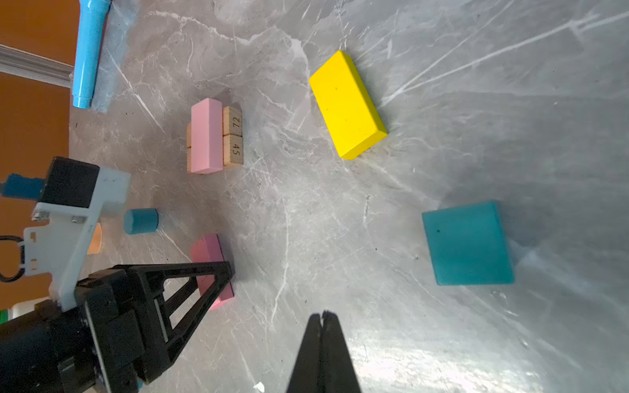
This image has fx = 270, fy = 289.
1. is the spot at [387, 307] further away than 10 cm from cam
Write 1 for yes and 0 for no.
1
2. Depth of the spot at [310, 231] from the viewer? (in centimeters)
20.2 cm
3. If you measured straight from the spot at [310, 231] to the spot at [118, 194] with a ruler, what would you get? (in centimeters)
14.2 cm
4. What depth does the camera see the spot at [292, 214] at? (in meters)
0.212 m
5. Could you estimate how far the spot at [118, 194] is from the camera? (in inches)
7.9 in
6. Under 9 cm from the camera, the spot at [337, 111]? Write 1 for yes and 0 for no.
0
